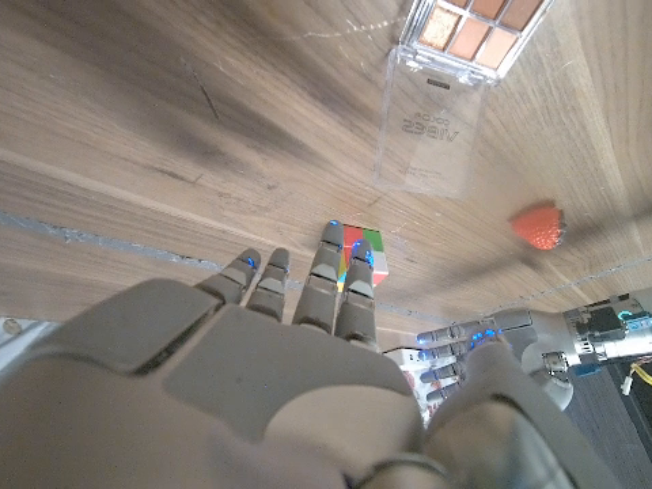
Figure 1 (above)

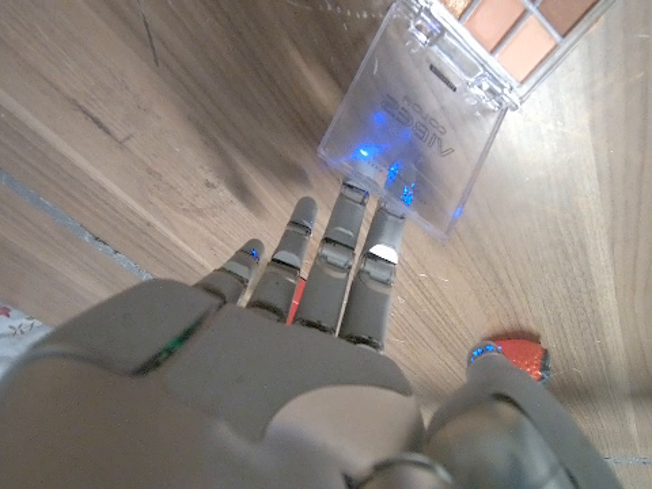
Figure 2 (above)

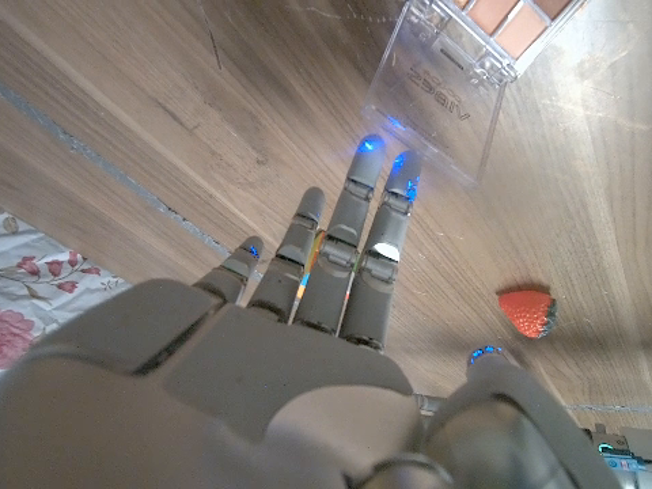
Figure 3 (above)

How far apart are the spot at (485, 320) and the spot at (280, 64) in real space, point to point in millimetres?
331 mm.
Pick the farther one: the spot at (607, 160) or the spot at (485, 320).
The spot at (485, 320).
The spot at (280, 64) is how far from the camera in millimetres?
200 mm.
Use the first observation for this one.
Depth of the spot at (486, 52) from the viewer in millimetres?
174 mm.
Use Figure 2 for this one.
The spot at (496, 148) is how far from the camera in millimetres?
162 mm.
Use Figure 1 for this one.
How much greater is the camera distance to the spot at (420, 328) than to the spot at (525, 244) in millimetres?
318 mm.
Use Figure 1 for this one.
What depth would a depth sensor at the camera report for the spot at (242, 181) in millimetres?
249 mm.
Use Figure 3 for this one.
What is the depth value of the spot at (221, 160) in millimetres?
275 mm.
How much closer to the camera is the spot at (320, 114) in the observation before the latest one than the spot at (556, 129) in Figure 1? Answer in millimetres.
63 mm.
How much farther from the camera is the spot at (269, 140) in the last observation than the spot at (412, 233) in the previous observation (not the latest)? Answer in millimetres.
35 mm.
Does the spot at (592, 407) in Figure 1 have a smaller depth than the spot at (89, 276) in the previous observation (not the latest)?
Nope.
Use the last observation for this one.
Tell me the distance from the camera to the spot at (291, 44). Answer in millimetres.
190 mm.
